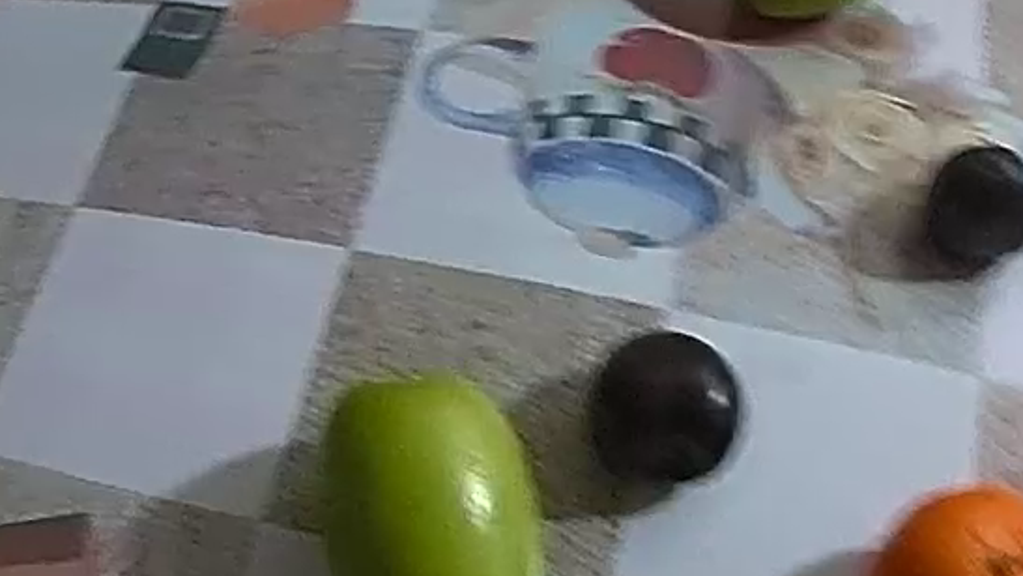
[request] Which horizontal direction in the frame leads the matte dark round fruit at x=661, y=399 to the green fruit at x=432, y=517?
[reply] left
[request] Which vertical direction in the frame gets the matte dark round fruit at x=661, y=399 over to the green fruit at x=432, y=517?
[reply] down
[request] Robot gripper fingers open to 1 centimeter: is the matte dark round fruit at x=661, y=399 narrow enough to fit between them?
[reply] nope
